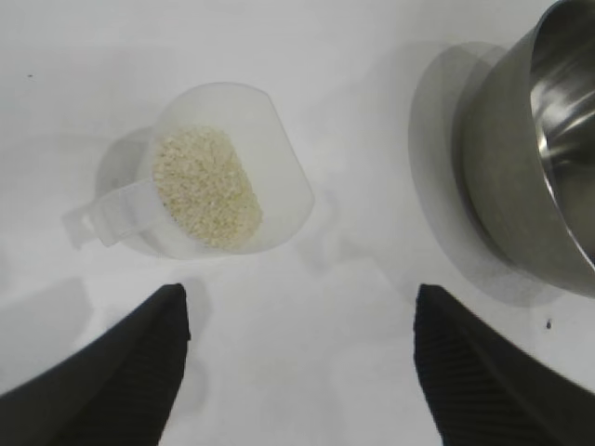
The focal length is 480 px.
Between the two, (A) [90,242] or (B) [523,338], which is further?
(B) [523,338]

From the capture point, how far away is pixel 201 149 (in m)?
0.23

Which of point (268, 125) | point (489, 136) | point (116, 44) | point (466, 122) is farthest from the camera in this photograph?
point (466, 122)

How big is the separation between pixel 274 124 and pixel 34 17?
13.7 centimetres

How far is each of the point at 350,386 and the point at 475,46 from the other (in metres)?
0.29

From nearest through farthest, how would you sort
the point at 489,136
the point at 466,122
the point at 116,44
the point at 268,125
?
the point at 268,125 < the point at 116,44 < the point at 489,136 < the point at 466,122

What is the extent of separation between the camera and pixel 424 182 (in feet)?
1.14

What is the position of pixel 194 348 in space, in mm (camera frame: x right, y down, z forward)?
(-56, 71, 245)

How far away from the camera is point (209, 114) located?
21.4 centimetres

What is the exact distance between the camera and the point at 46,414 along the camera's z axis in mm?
67

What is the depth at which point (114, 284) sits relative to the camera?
23.3 centimetres

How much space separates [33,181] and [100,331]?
7.6 centimetres

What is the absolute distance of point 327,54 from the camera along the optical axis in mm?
326

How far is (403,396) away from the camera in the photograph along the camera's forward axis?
0.990 feet

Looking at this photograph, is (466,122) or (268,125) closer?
(268,125)

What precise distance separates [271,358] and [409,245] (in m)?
0.12

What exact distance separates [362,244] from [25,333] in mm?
190

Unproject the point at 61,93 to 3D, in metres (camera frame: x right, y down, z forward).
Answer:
(-0.119, -0.058, 0.238)

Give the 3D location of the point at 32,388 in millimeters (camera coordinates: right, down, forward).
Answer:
(-42, 28, 75)

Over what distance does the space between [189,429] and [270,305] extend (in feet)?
0.24

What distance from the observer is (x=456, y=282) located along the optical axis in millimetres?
343

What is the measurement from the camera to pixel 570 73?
0.37 m

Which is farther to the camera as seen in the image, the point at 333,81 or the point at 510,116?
the point at 333,81
